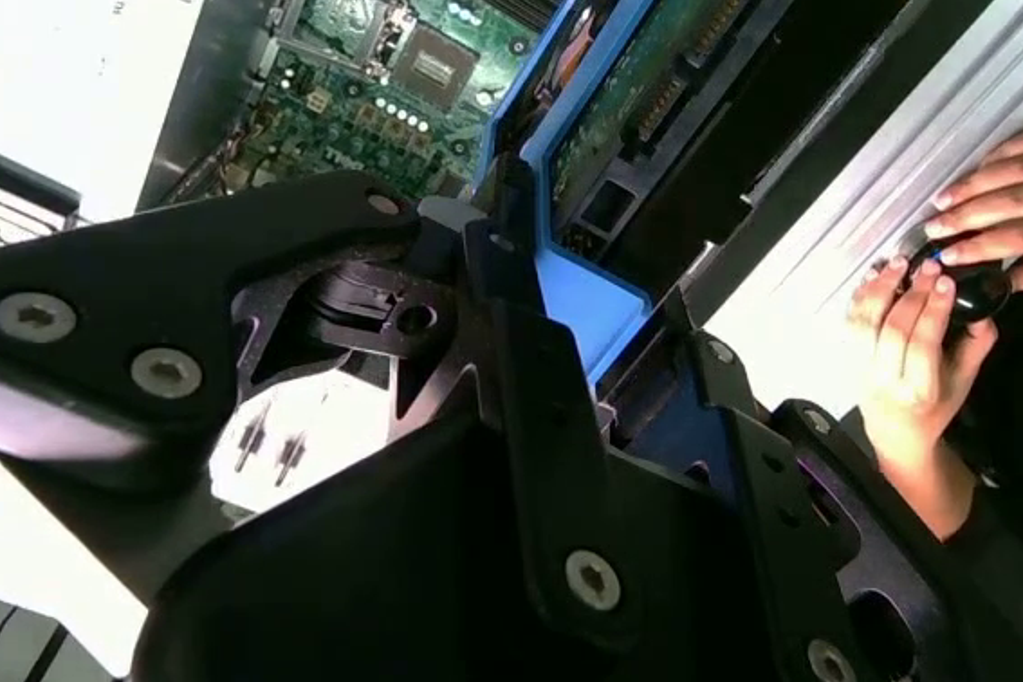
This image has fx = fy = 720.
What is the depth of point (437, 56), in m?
0.429
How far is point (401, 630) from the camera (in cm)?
6.1
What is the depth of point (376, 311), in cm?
11.3
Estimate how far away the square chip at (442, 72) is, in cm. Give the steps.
True span ≈ 4.0 cm
Endpoints: (404, 50), (464, 84)
Span in pixels = √((464 - 404)² + (84 - 50)²) = 69 px
Distance from the camera = focal length × true span / span in pixels = 720 × 4.0 / 69 = 41.7 cm
